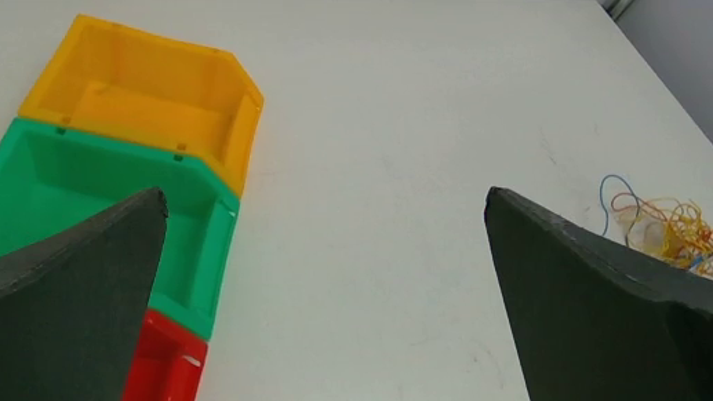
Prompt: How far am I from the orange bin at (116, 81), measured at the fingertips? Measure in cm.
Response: 43.6 cm.

